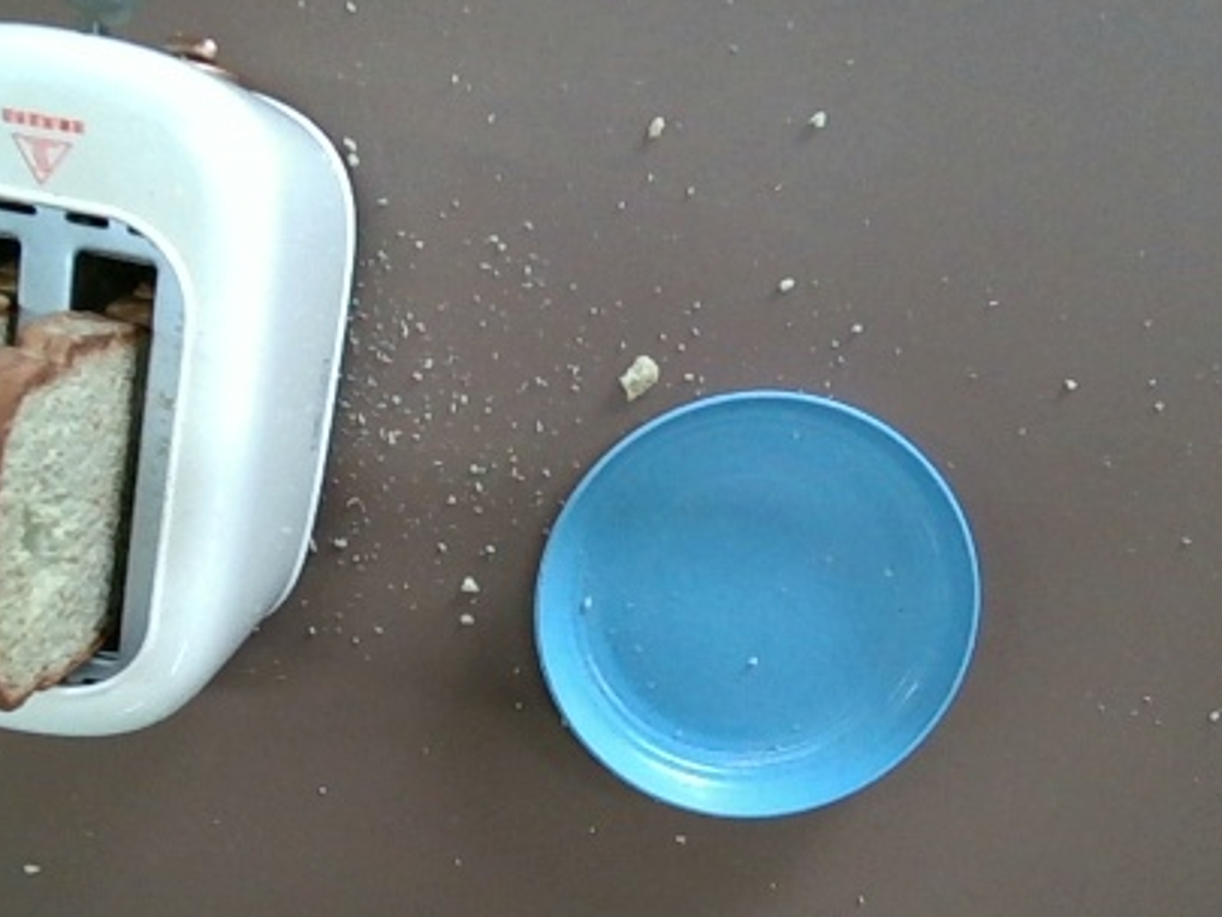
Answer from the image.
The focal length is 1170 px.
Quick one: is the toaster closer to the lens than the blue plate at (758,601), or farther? closer
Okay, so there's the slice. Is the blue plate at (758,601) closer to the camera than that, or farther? farther
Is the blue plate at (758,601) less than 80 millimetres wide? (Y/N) N
